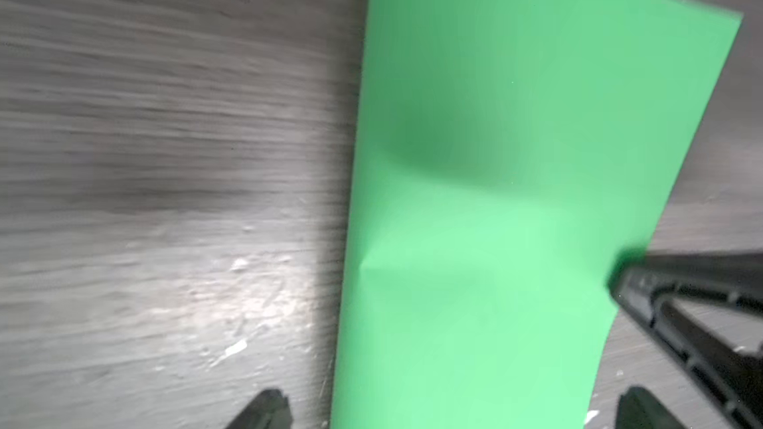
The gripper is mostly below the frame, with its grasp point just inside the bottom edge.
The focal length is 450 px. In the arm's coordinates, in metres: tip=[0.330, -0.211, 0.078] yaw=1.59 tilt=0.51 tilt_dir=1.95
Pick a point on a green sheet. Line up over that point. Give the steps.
Green sheet: at (541, 72)
Going straight down, the gripper lands at: (376, 313)
Error right in the picture ≈ 0.042 m
Error up in the picture ≈ 0.063 m
Picture right, in the arm's axes = (cos(yaw), sin(yaw)) = (cos(1.59), sin(1.59)) = (-0.019, 1.000)
Picture up, in the arm's axes = (-sin(yaw), cos(yaw)) = (-1.000, -0.019)
Move = error right × picture right + error up × picture up = 0.042 × (-0.019, 1.000) + 0.063 × (-1.000, -0.019) = (-0.064, 0.041) m
Goal = tip + move = (0.330, -0.211) + (-0.064, 0.041) = (0.266, -0.170) m
Distance to move = √((-0.064)² + 0.041²) = 0.076 m
Lined up before moving (within 0.02 m)? 0.076 ≥ 0.02, so no
